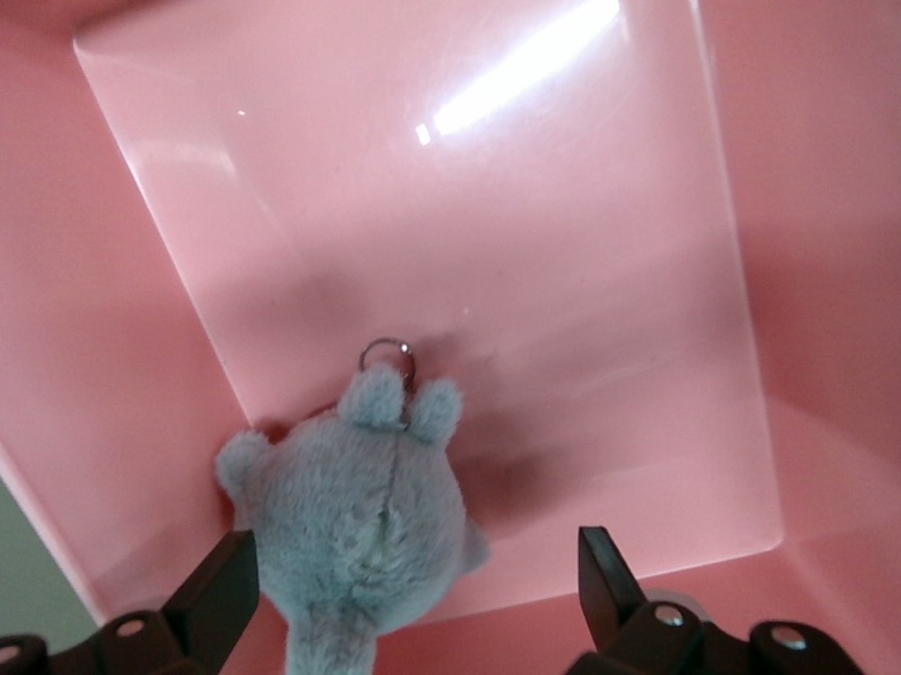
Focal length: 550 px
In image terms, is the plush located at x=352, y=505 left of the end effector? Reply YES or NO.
YES
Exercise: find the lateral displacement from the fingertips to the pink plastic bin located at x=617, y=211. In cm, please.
right 7.4 cm
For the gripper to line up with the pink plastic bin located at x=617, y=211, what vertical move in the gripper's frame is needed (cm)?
up 10.3 cm
